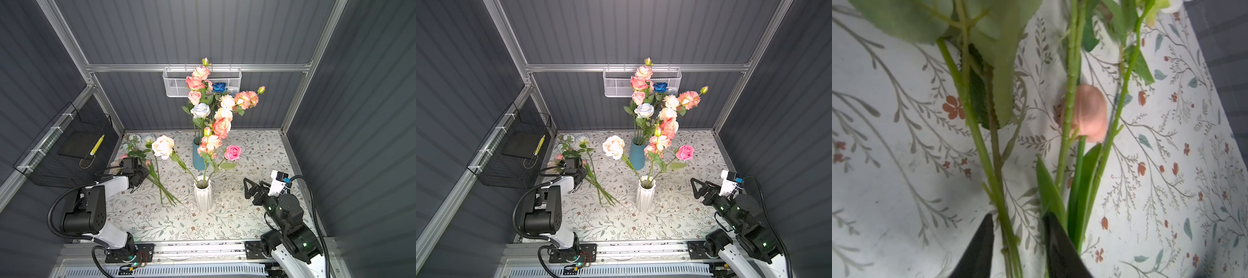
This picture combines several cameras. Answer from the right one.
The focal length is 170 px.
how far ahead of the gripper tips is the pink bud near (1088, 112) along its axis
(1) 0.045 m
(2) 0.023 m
(1) 0.045 m
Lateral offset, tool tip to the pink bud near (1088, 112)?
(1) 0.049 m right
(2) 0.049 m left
(1) 0.049 m right
